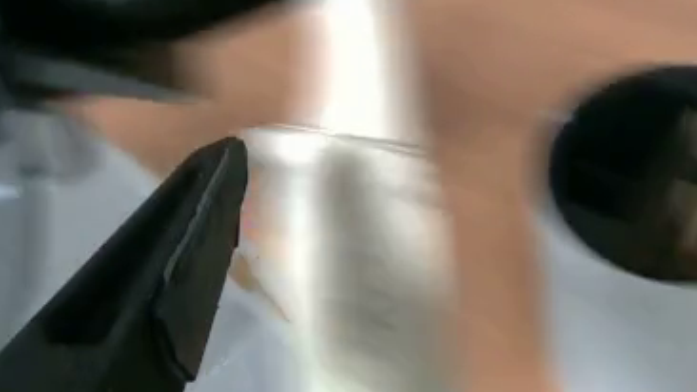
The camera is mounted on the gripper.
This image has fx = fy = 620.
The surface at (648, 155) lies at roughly 31 centimetres from the camera.
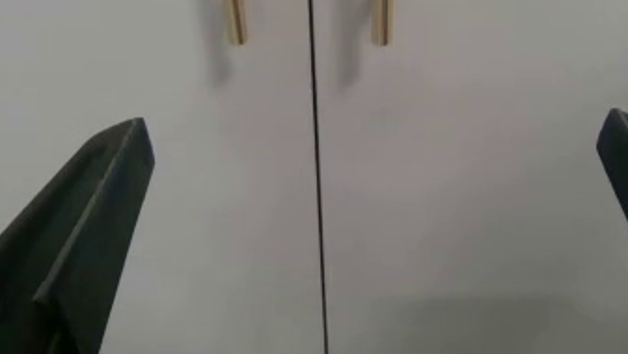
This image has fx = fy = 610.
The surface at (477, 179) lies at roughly 44 centimetres from the camera.
